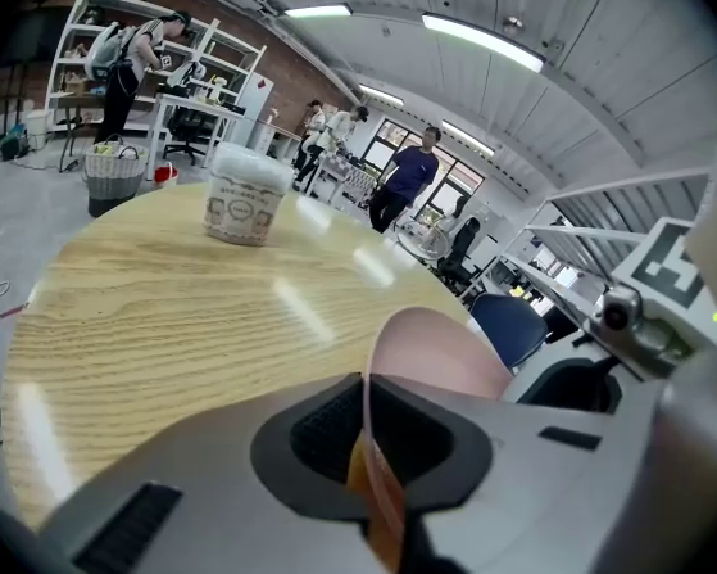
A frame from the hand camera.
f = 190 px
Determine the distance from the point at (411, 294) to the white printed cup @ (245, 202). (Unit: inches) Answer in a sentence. I'd say 10.3 in.
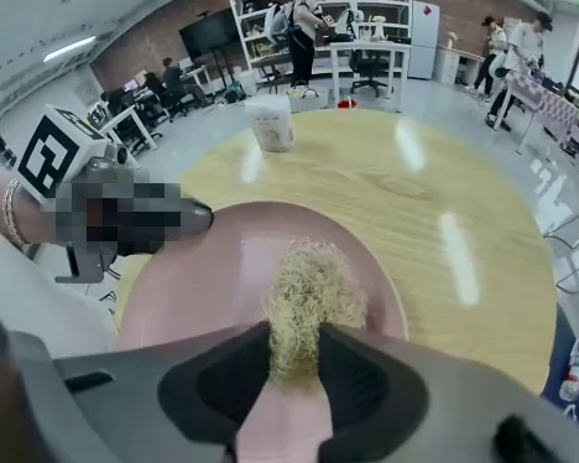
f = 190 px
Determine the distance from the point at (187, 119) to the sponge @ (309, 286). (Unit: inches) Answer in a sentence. I'd say 166.8 in.
